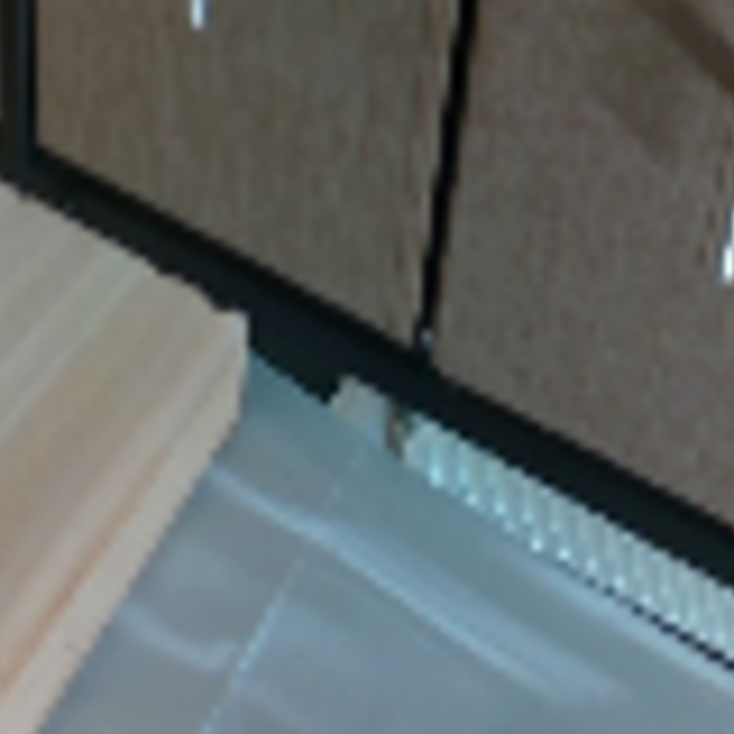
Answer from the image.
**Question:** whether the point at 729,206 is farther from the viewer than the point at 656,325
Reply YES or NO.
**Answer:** NO

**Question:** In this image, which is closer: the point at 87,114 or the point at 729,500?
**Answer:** The nearer one is the point at 729,500.

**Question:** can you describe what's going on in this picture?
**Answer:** it's a blurry, tilted close-up with brownish wood-look panels at the top, split by a dark gap and edged with a black strip. A pale piece of wood juts in from the left over a glossy blue-grey surface. A whitish ribbed strip runs along the lower side of the black edge toward the right.

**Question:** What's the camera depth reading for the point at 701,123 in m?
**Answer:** Approximately 0.397 m.

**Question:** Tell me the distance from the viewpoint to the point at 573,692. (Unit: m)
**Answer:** Around 0.943 m.

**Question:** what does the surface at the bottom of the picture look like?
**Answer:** it's a shiny, blue-grey surface with pale reflections and a thin line running across it.

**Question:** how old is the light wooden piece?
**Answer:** i can't tell how old the wood is from a photo.

